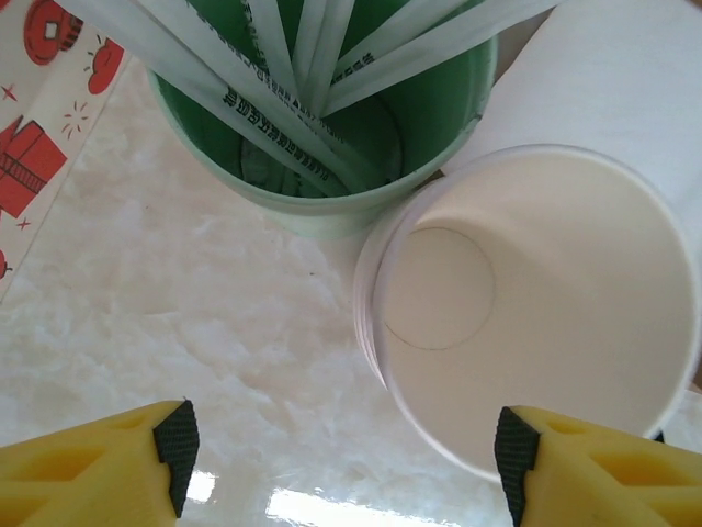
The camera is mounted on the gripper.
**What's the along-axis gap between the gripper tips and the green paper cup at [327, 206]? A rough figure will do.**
about 56 millimeters

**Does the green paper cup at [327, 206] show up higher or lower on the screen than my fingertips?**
higher

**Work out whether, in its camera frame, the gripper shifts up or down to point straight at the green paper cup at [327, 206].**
up

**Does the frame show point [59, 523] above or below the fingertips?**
below

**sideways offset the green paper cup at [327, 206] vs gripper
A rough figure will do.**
left 6 millimeters

